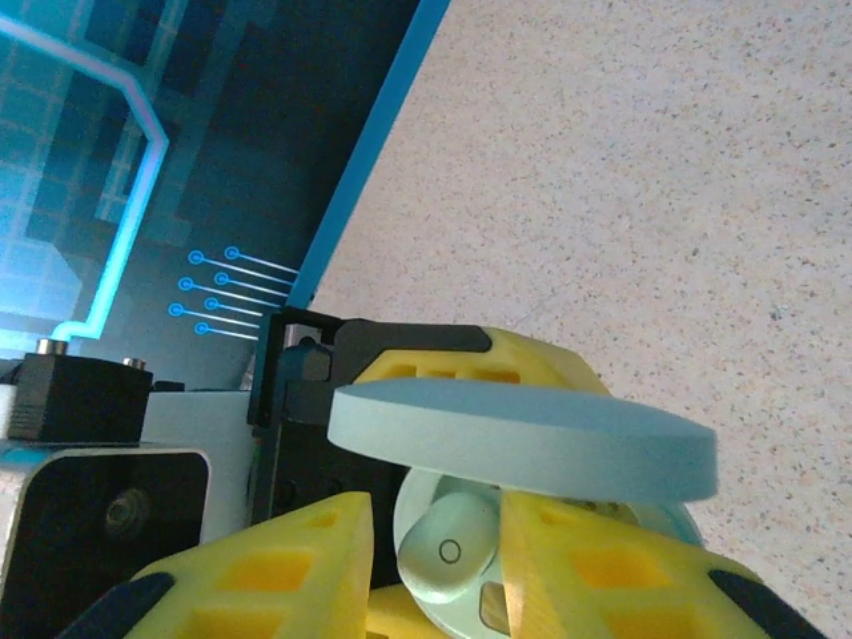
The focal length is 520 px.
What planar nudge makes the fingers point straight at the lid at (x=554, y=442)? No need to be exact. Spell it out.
right by two centimetres; up by three centimetres

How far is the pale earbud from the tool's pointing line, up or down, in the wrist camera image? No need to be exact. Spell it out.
down by one centimetre

